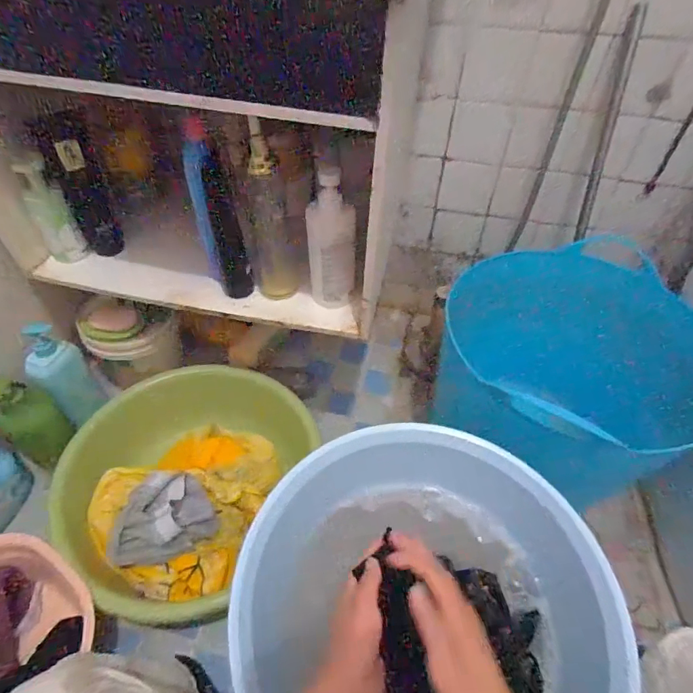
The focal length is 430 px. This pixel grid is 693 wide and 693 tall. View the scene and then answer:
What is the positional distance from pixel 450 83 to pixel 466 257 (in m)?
0.36

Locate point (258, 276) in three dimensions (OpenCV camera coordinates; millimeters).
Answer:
(-135, -107, 653)

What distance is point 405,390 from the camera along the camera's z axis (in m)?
1.02

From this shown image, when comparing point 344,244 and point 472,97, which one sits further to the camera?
point 472,97

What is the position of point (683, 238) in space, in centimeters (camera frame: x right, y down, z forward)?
(64.5, -20.7, 81.9)

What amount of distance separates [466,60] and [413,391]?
0.67 metres

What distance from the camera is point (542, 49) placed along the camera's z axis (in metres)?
0.68

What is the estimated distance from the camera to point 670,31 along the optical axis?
26.05 inches

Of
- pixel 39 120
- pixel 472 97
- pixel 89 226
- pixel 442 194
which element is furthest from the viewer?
pixel 442 194

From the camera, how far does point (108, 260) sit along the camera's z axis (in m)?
0.72

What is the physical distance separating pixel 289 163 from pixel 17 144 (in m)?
0.38

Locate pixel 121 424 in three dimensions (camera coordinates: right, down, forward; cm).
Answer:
(-40.0, 13.8, 75.9)

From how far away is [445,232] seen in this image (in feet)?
3.18

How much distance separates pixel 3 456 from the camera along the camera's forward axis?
2.399ft

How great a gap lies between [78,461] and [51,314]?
0.888ft

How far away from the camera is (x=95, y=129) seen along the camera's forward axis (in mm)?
608

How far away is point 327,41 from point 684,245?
0.81 m

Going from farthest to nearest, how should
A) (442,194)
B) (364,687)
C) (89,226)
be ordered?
(442,194)
(89,226)
(364,687)

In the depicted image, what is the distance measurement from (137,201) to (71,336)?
30.0 cm

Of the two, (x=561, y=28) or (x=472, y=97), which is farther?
(x=472, y=97)

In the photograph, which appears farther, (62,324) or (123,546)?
(62,324)

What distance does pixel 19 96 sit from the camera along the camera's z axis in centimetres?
54.4

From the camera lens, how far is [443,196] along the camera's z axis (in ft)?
2.99
